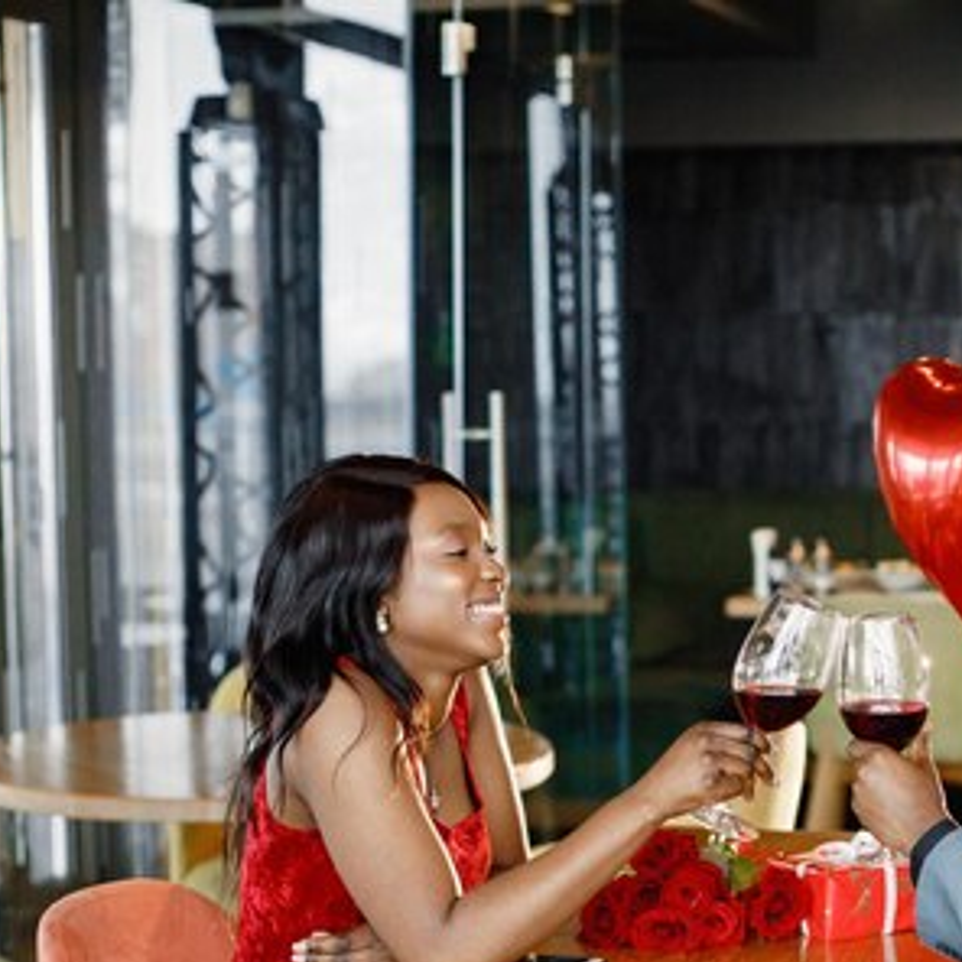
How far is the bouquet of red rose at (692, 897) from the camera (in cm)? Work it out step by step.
Edge pixels: (581, 915), (805, 914)
Real size ≈ 23.7 cm
Apparent size = sqrt((805 - 581)^2 + (915 - 914)^2) = 224 px
Focal length ≈ 2540 px
Distance from the camera = focal length * real size / apparent size = 2540 * 23.7 / 224 = 268.7 cm
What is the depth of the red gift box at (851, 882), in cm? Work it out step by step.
Edge pixels: (770, 865), (907, 865)
Real size ≈ 14.6 cm
Apparent size = 907 - 770 = 137 px
Distance from the camera = focal length * real size / apparent size = 2540 * 14.6 / 137 = 270.7 cm
